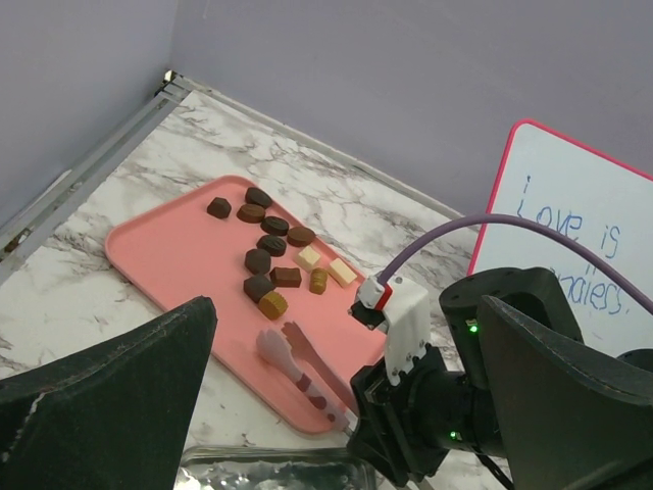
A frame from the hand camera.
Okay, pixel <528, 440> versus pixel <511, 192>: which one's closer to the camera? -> Pixel <528, 440>
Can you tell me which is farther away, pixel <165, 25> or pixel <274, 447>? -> Pixel <165, 25>
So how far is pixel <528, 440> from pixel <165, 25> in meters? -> 0.728 m
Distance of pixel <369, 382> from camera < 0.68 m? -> Yes
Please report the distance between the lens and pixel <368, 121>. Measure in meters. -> 0.743 m
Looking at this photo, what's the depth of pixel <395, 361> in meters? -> 0.326 m
